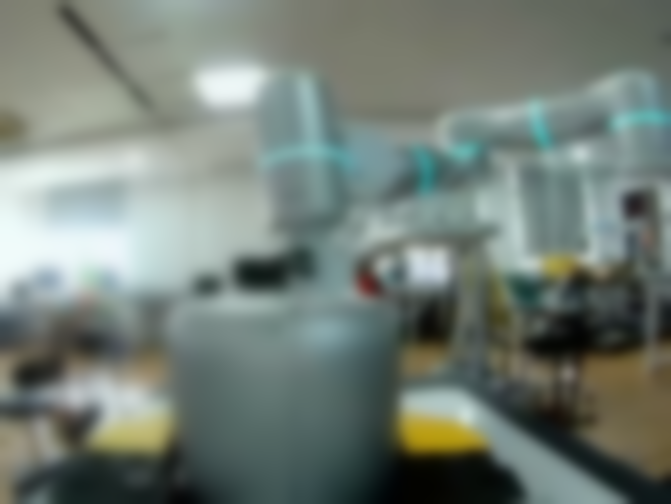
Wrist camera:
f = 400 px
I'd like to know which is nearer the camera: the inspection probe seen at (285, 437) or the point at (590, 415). the inspection probe seen at (285, 437)
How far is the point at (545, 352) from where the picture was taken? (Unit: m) ~2.24 m
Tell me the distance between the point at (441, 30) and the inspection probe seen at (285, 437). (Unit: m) ~3.01 m
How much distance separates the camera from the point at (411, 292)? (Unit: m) ~4.41 m
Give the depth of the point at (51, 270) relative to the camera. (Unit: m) ~4.33 m
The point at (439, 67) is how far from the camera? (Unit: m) ~3.02 m
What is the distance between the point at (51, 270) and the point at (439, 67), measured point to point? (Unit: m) ~5.26 m
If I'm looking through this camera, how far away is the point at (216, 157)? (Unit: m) ~4.71 m
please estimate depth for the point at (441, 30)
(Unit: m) ~2.47 m
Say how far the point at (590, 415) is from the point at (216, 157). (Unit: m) ~4.72 m
